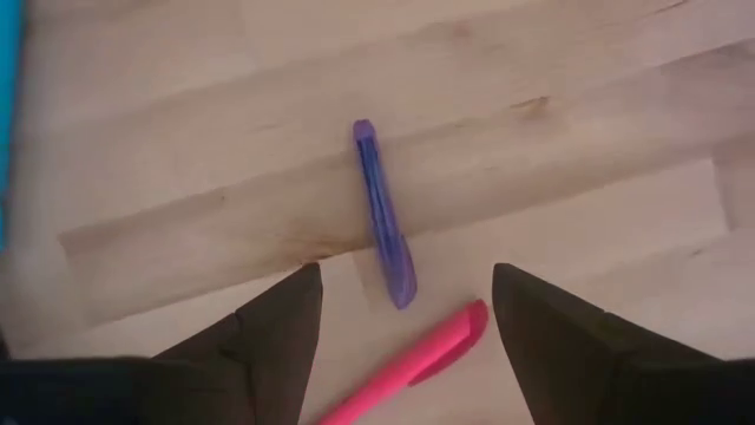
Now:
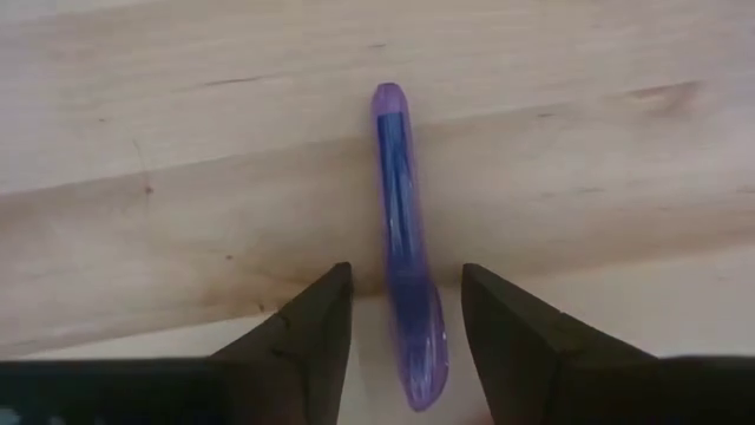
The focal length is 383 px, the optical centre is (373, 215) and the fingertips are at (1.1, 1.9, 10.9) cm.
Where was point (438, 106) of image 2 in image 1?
[395, 127]
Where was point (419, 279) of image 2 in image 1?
[393, 232]
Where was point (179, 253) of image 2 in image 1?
[245, 235]
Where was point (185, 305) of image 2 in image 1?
[251, 267]
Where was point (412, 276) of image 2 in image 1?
[388, 235]
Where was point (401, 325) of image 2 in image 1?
[385, 262]
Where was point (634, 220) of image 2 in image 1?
[518, 184]
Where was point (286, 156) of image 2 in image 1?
[305, 168]
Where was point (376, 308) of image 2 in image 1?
[371, 254]
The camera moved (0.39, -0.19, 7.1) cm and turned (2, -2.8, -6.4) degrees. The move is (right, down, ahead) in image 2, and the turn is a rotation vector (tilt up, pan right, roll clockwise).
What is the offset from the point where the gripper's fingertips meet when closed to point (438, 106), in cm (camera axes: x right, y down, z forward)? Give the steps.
In image 1: (395, 127)
Lens distortion: small
Corrected for the turn = (395, 127) rotated by (-2, 2.8, 6.4) degrees = (423, 145)
Disparity in y = 145 − 106 = 39 px
Pixels from centre = 145 − 215 = -70 px
Depth = (focal length × move down − pixels from centre × move ahead) / disparity = (383 × (-0.19) − (-70) × 7.1) / 39 = (-72.77 − (-497)) / 39 = 424.23 / 39 = 10.9 cm
Right of the camera = (x − centre x) × depth / focal length = (438 − 373) × 10.9 / 383 = 1.8 cm
Down from the camera = (y − centre y) × depth / focal length = (106 − 215) × 10.9 / 383 = -3.1 cm
From the fingertips = (right, down, depth) − fingertips = (1.8, -3.1, 10.9) − (1.1, 1.9, 10.9) = (0.7, -5.0, 0.0) cm
Would the fingertips close on that exact spot? no
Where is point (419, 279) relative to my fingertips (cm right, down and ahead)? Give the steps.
In image 1: (393, 232)
Lens distortion: small
Corrected for the turn = (393, 232) rotated by (-2, 2.8, 6.4) degrees = (409, 249)
Disparity in y = 249 − 279 = -30 px
Pixels from centre = 249 − 215 = 34 px
Depth = (focal length × move down − pixels from centre × move ahead) / disparity = (383 × (-0.19) − 34 × 7.1) / (-30) = (-72.77 − 241.4) / (-30) = -314.17 / (-30) = 10.5 cm
Right of the camera = (x − centre x) × depth / focal length = (419 − 373) × 10.5 / 383 = 1.3 cm
Down from the camera = (y − centre y) × depth / focal length = (279 − 215) × 10.5 / 383 = 1.8 cm
From the fingertips = (right, down, depth) − fingertips = (1.3, 1.8, 10.5) − (1.1, 1.9, 10.9) = (0.2, -0.1, -0.4) cm
Would the fingertips close on that exact spot? yes
